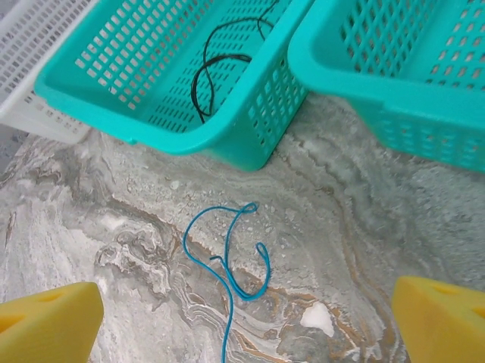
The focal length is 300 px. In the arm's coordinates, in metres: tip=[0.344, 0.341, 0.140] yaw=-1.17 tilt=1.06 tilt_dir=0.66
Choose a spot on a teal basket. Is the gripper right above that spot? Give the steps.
Teal basket: pixel (405, 60)
Spot straight below the gripper: (326, 328)
Offset right in the image: about 0.096 m
Offset up in the image: about 0.181 m
Image right, in the arm's axes = (cos(yaw), sin(yaw)) = (cos(-1.17), sin(-1.17)) = (0.390, -0.921)
Image up, in the arm's axes = (-sin(yaw), cos(yaw)) = (0.921, 0.390)
Move = offset right * image right + offset up * image up = 0.096 * (0.390, -0.921) + 0.181 * (0.921, 0.390) = (0.204, -0.018) m
Goal = tip + move = (0.344, 0.341) + (0.204, -0.018) = (0.548, 0.323) m
Distance to move = sqrt(0.204^2 + (-0.018)^2) = 0.205 m
Lined up (within 0.02 m)? 0.205 >= 0.02, so no
